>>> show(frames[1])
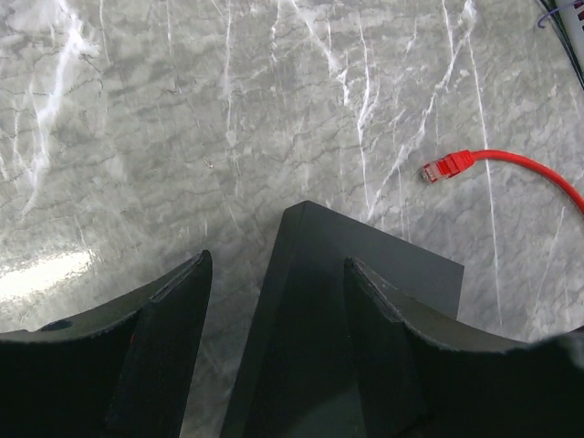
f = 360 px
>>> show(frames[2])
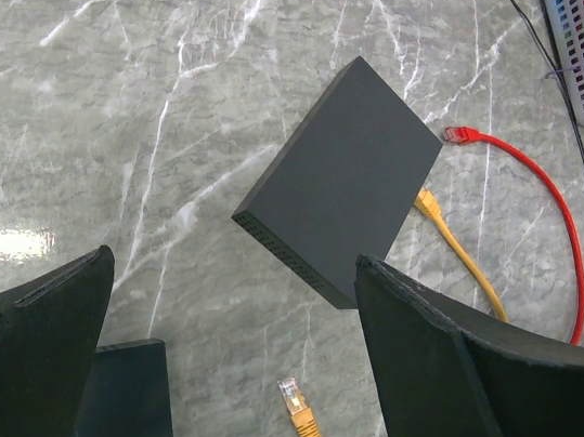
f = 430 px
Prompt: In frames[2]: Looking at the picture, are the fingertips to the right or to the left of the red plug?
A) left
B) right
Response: A

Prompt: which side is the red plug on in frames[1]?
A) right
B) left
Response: A

